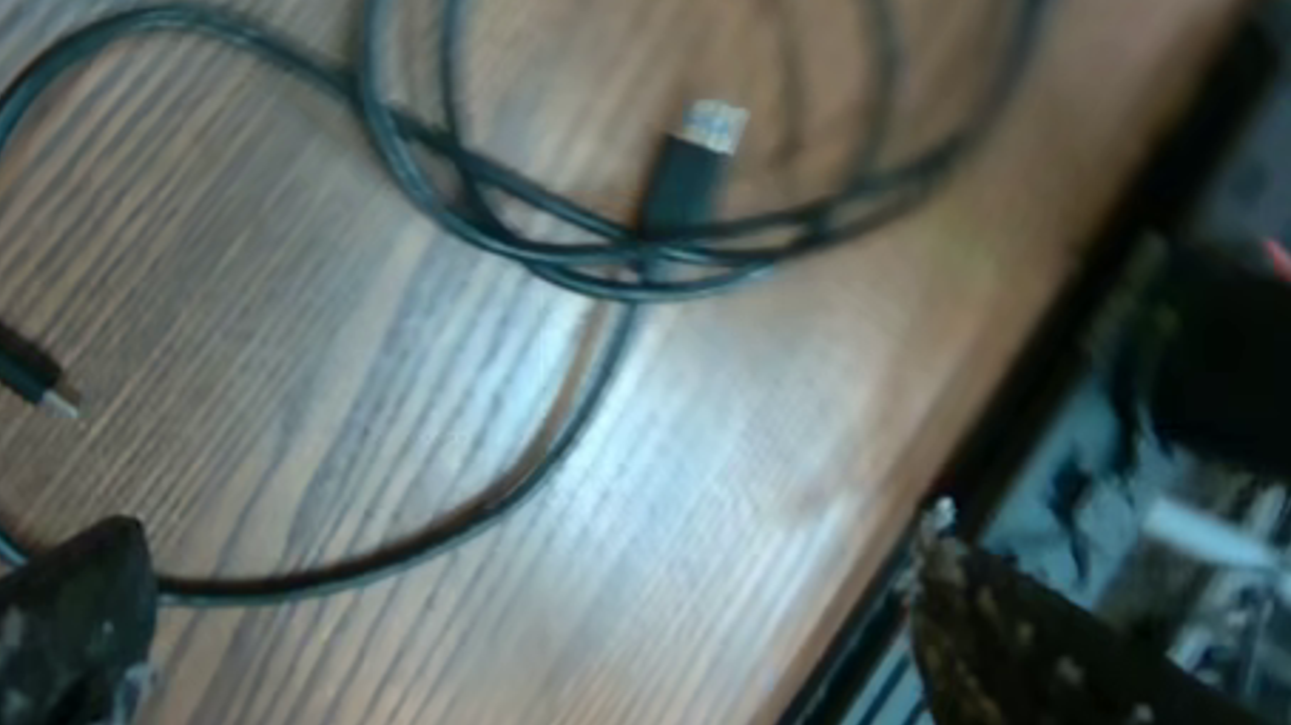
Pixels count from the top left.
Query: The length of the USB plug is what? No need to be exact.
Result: 4 centimeters.
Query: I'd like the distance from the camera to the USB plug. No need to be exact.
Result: 24 centimeters.
